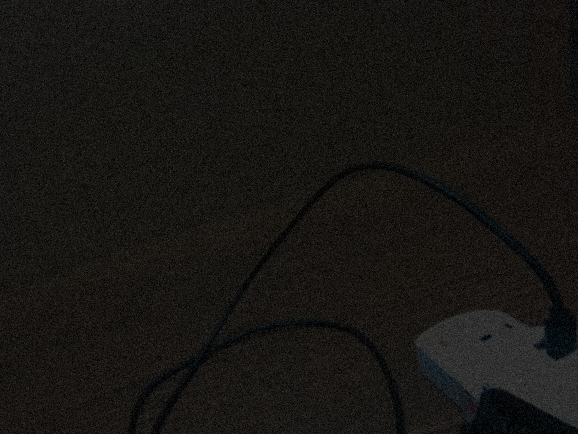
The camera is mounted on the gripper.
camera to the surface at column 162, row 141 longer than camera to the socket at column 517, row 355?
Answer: Yep.
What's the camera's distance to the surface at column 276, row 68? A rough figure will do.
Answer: 588 millimeters.
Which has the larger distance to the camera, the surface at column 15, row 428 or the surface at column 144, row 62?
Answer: The surface at column 144, row 62.
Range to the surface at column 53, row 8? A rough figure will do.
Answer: 516 millimeters.
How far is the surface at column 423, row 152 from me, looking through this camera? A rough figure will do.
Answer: 664 millimeters.
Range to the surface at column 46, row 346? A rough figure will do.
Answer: 467 millimeters.
